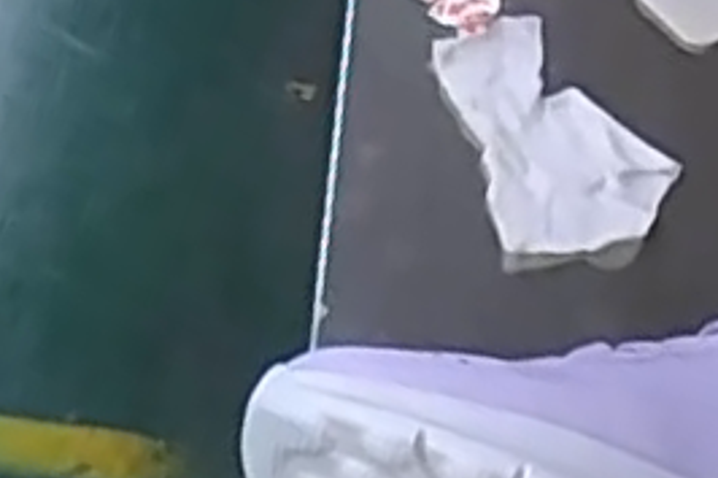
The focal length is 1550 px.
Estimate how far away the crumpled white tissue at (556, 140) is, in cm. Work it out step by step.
Edges: (507, 15), (599, 253)
True span: about 8.8 cm
Span in pixels = sqrt((599 - 507)^2 + (253 - 15)^2) = 255 px
Depth = focal length * true span / span in pixels = 1550 * 8.8 / 255 = 53.5 cm
